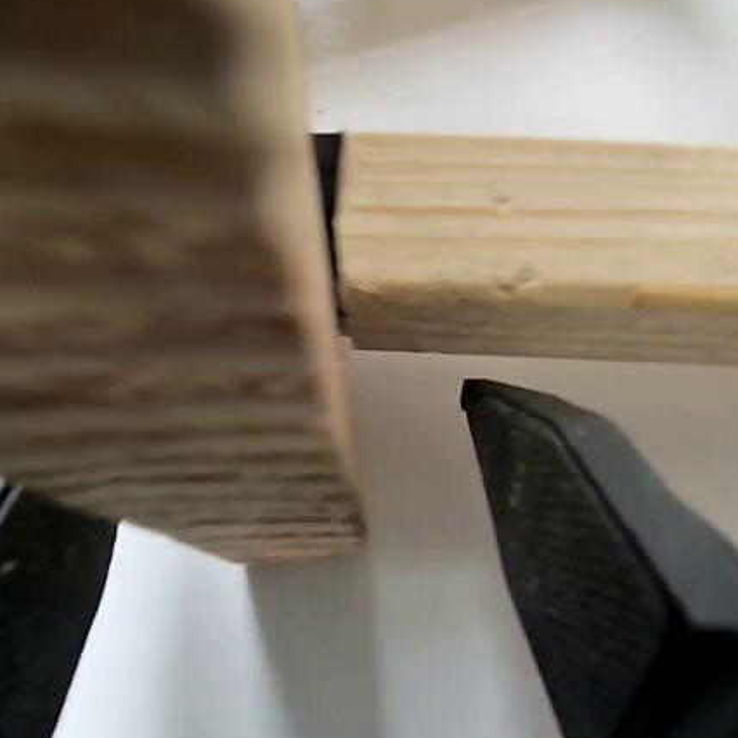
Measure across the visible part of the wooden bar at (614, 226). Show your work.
Actual span: about 3.5 cm
Edge pixels: (609, 357), (618, 144)
Span in pixels = sqrt((618 - 609)^2 + (357 - 144)^2) = 213 px
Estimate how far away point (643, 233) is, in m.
0.079
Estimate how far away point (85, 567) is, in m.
0.075
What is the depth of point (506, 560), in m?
0.083
